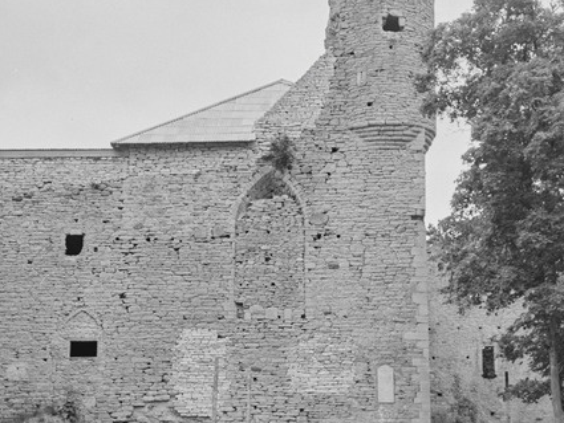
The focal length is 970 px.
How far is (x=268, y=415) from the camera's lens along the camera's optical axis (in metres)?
24.4

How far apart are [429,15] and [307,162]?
214 inches

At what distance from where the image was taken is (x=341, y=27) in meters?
27.0

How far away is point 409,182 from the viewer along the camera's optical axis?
25695 mm

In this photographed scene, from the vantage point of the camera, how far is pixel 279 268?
25508 mm

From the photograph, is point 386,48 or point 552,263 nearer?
point 552,263

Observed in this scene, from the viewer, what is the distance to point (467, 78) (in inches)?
900

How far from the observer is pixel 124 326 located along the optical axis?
83.5ft

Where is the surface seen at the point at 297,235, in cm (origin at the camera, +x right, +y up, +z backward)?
(42, -63, -2571)

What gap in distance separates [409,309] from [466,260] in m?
3.64

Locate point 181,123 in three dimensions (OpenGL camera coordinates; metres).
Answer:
(-2.81, 2.44, -27.30)

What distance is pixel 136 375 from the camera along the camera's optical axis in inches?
984

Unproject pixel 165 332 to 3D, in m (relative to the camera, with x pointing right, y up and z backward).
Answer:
(-3.04, -3.14, -25.25)

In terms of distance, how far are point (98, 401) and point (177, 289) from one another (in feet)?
11.5

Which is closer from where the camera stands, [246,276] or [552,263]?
[552,263]

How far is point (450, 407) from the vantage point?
30976mm

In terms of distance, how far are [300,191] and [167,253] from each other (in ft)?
12.8

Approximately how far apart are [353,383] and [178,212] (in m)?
6.56

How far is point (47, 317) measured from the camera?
2571cm

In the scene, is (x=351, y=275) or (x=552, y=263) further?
(x=351, y=275)

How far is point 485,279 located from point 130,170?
34.2 feet
